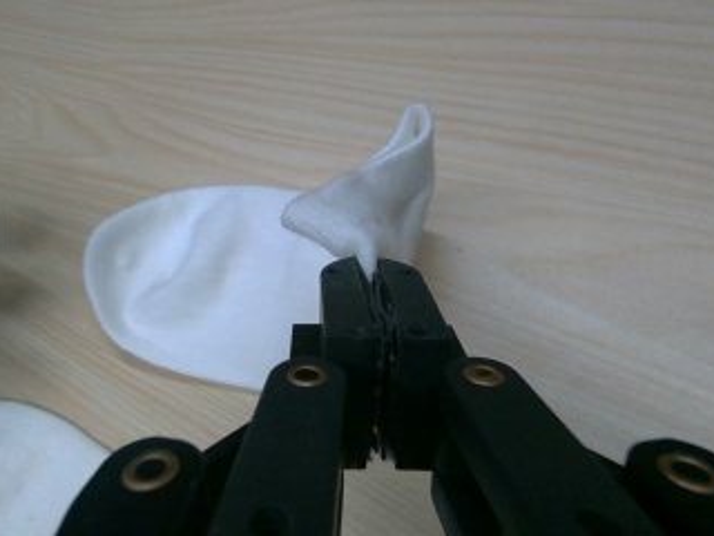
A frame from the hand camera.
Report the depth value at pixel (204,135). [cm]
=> 23.1 centimeters
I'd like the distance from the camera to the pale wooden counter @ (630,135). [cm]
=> 18.3 centimeters
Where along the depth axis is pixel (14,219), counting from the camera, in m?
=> 0.232 meters
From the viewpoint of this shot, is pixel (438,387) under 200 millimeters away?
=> Yes
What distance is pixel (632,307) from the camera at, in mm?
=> 154 millimeters
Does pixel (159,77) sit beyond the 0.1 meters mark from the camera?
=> Yes
